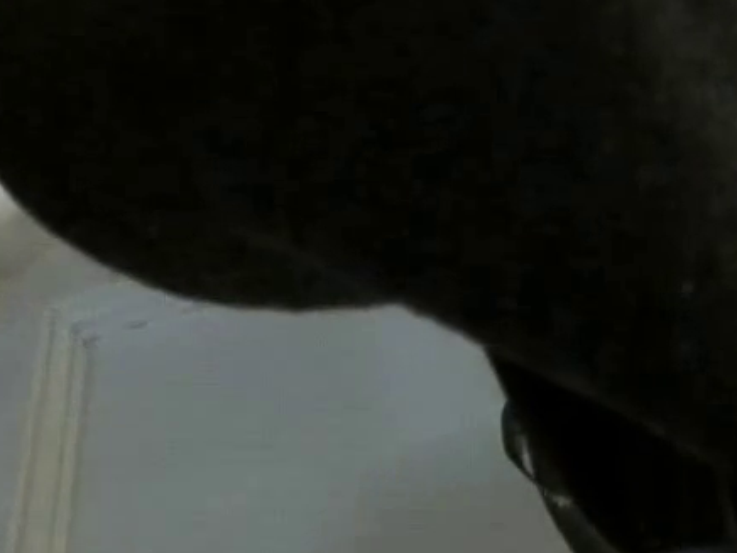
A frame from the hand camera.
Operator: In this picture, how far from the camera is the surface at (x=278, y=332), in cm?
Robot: 51.3 centimetres.
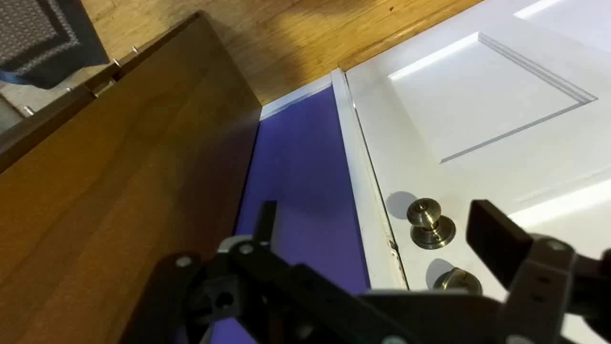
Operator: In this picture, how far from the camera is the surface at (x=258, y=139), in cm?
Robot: 117.3 centimetres.
